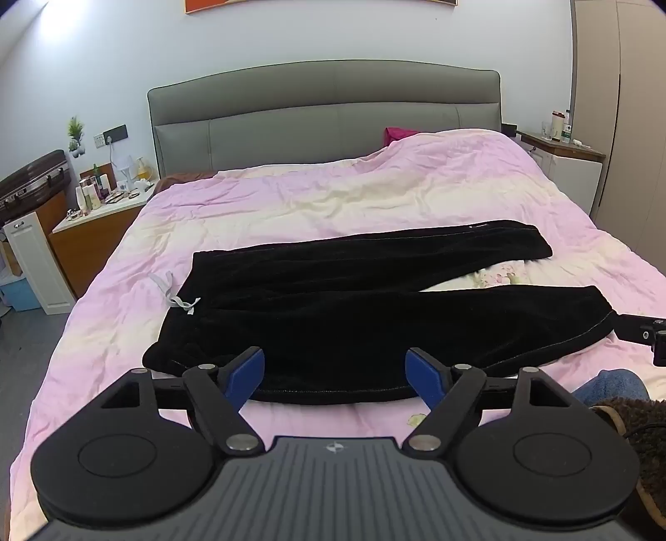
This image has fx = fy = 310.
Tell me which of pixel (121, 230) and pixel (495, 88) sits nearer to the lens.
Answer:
Pixel (121, 230)
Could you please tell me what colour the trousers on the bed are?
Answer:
The trousers are black.
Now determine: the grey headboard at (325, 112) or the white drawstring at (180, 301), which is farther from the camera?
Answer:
The grey headboard
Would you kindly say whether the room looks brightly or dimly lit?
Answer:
The room looks brightly lit, with a bright glow on the wall at the upper left.
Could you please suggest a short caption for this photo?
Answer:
A pair of trousers is laid out on a bed in front of a robotic gripper.
